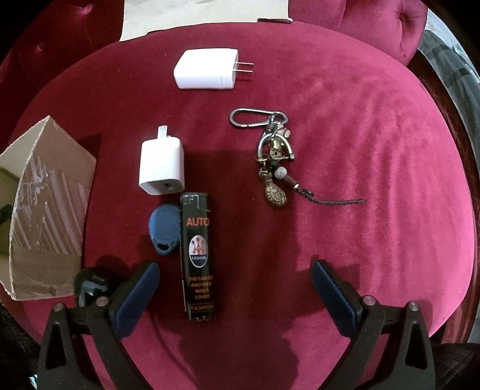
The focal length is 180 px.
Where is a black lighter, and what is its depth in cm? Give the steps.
Pixel: (195, 255)
Endpoints: (180, 257), (211, 255)
Apparent size = √((211 − 180)² + (257 − 255)²) = 31 px
Actual size ≈ 1.8 cm
Depth = focal length × actual size / apparent size = 180 × 1.8 / 31 = 10.5 cm
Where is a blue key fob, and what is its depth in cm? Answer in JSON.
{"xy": [164, 222], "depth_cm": 11.2}
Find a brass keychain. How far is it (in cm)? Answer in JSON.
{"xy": [275, 136], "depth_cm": 12.4}
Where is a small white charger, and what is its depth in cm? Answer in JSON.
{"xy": [200, 68], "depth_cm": 11.7}
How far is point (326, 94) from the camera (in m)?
0.142
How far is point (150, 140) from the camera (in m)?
0.103
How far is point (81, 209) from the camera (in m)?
0.107
